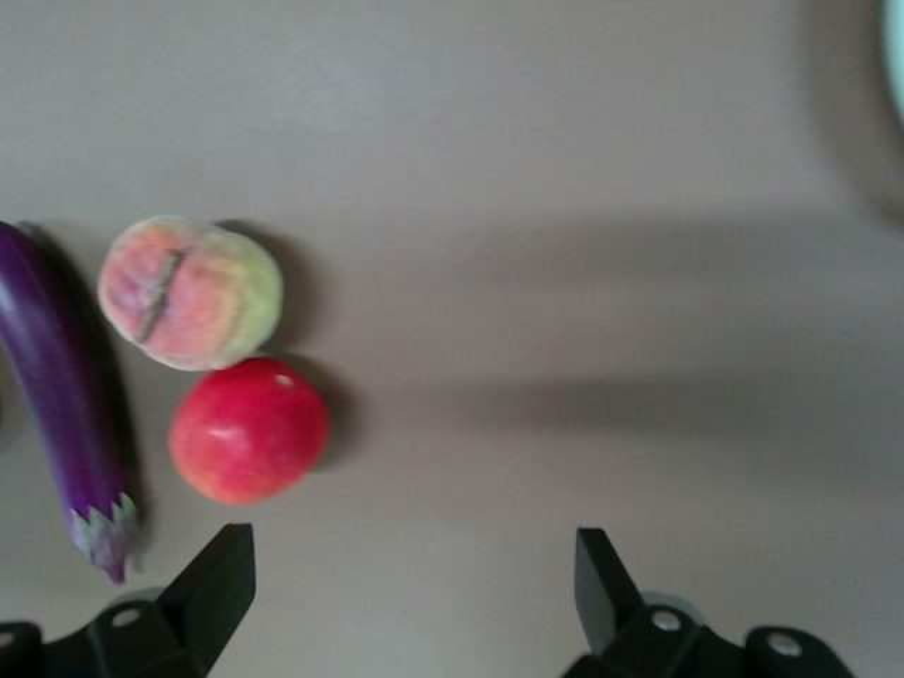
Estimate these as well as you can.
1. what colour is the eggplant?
The eggplant is purple.
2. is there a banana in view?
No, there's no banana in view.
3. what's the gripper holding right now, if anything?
nothing, it's open and empty
4. Where is the pomegranate located at 249,431 left-right relative to the gripper fingers, and how far? Answer in inches. Leave out the unit. Count right as positive.
-4
5. Robot, how far forward along the tool axis is the pomegranate located at 249,431 from your fingertips? Answer in inches. Leave out the unit.
4
